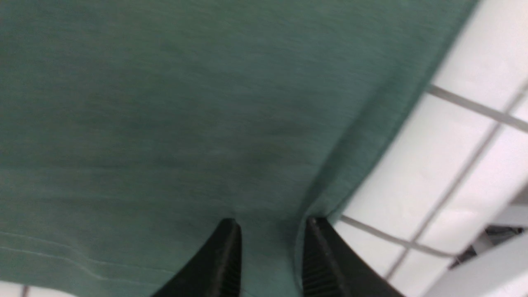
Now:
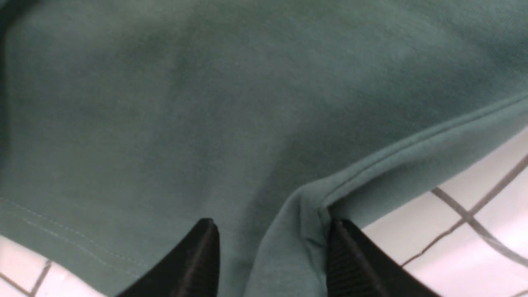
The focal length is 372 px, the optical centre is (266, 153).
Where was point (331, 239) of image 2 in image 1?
on the gripper
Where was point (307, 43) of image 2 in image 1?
out of view
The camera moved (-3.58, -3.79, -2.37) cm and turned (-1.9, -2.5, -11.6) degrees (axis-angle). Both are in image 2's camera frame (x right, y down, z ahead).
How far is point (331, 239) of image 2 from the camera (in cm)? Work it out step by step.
In image 1: it moves with the camera, so can't triangulate
Depth ≈ 11.1 cm
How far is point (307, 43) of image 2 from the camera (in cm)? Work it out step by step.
In image 1: out of view, so can't triangulate
Depth ≈ 10.7 cm
